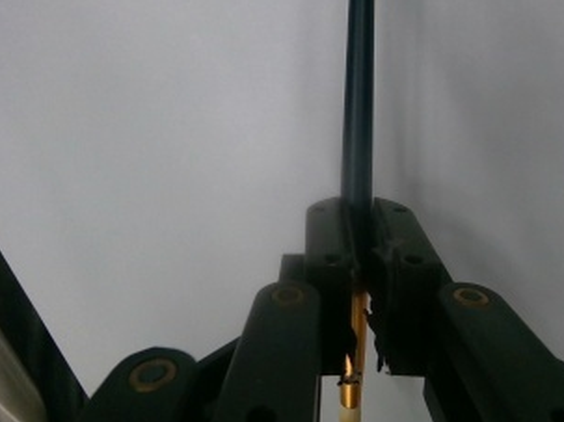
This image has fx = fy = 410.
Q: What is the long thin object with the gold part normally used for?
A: It looks like a brush, normally used for applying paint.
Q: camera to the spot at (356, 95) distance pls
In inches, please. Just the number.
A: 3.6
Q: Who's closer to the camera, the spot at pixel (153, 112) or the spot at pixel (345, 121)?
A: spot at pixel (345, 121)
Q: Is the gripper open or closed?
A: The gripper is mostly closed, with its fingers close together.
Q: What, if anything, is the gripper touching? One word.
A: Paintbrush
